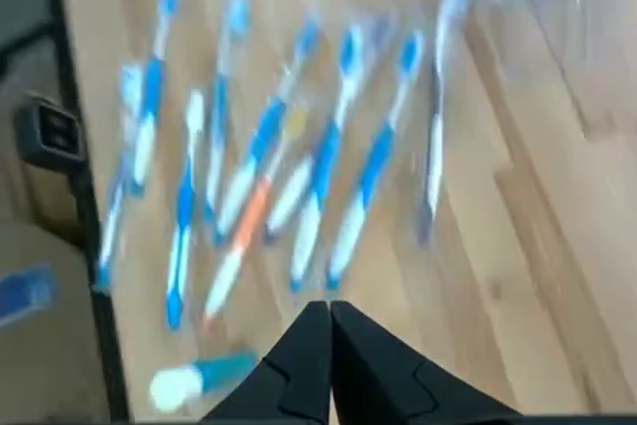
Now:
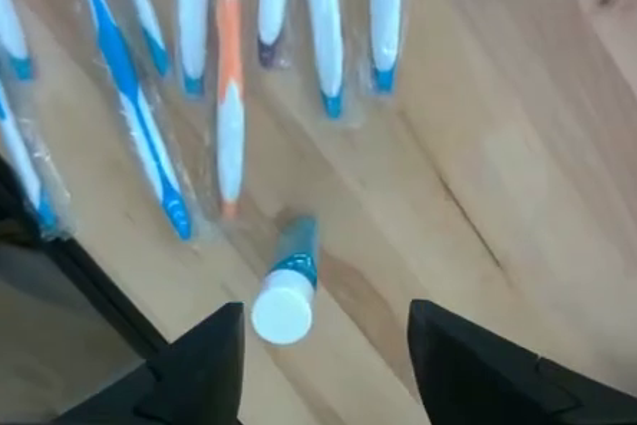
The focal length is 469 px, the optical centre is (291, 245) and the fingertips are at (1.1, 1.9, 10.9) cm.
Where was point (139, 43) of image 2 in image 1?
[201, 203]
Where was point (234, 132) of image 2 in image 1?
[227, 277]
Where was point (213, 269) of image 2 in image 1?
[179, 358]
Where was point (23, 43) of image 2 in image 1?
[143, 177]
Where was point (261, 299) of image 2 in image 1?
[160, 374]
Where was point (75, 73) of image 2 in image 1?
[161, 203]
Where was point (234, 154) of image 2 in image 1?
[221, 290]
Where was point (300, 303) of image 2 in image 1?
[180, 390]
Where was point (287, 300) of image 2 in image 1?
[174, 384]
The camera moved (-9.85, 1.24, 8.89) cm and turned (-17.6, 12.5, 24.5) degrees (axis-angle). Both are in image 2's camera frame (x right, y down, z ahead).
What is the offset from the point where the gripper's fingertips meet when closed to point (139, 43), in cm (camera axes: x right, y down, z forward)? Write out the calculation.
Match in image 1: (201, 203)
Lens distortion: small
Without the rotation = (201, 203) rotated by (17.6, -12.5, -24.5) degrees = (36, 117)
Parallax in x = 36 - 139 = -103 px
Pixels from centre = 36 - 291 = -255 px
Depth = (focal length · move right - pixels from centre · move ahead) / parallax = (469 · (-9.85) - (-255) · 8.89) / (-103) = (-4619.65 - (-2266.95)) / (-103) = -2352.7 / (-103) = 22.8 cm
Right of the camera = (x - centre x) · depth / focal length = (139 - 291) · 22.8 / 469 = -7.4 cm
Down from the camera = (y - centre y) · depth / focal length = (43 - 245) · 22.8 / 469 = -9.8 cm
Offset = (right, down, depth) - fingertips = (-7.4, -9.8, 22.8) - (1.1, 1.9, 10.9) = (-8.5, -11.7, 11.9) cm
Between the fingers? no
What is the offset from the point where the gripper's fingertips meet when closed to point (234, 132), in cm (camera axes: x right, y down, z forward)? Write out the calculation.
Match in image 1: (227, 277)
Lens distortion: small
Without the rotation = (227, 277) rotated by (17.6, -12.5, -24.5) degrees = (107, 181)
Parallax in x = 107 - 234 = -127 px
Pixels from centre = 107 - 291 = -184 px
Depth = (focal length · move right - pixels from centre · move ahead) / parallax = (469 · (-9.85) - (-184) · 8.89) / (-127) = (-4619.65 - (-1635.76)) / (-127) = -2983.89 / (-127) = 23.5 cm
Right of the camera = (x - centre x) · depth / focal length = (234 - 291) · 23.5 / 469 = -2.9 cm
Down from the camera = (y - centre y) · depth / focal length = (132 - 245) · 23.5 / 469 = -5.7 cm
Offset = (right, down, depth) - fingertips = (-2.9, -5.7, 23.5) - (1.1, 1.9, 10.9) = (-4.0, -7.6, 12.6) cm
Between the fingers? no
